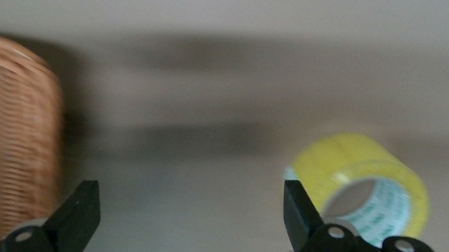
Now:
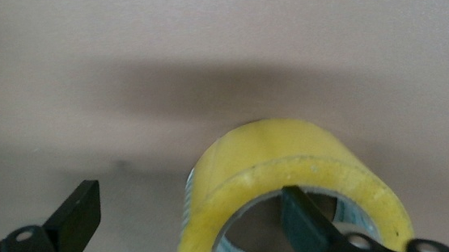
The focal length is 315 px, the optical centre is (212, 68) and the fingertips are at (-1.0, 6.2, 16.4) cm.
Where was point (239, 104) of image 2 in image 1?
[317, 123]
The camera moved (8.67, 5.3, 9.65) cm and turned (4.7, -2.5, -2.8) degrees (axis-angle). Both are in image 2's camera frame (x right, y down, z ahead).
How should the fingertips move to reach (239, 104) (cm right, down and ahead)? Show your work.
Match in image 1: (317, 123)
Lens distortion: small
With the camera's turn undone = (317, 123) rotated by (-4.7, 2.5, 2.8) degrees = (331, 157)
Disparity in x = 331 - 239 = 92 px
Pixels from centre = 331 - 212 = 119 px
Depth = (focal length * move right - pixels from centre * move ahead) / disparity = (315 * 8.67 - 119 * 9.65) / 92 = (2731.05 - 1148.35) / 92 = 1582.7 / 92 = 17.2 cm
Right of the camera = (x - centre x) * depth / focal length = (239 - 212) * 17.2 / 315 = 1.5 cm
Down from the camera = (y - centre y) * depth / focal length = (104 - 68) * 17.2 / 315 = 2.0 cm
Offset = (right, down, depth) - fingertips = (1.5, 2.0, 17.2) - (-1.0, 6.2, 16.4) = (2.5, -4.2, 0.8) cm
Is that point where the fingertips would close? no
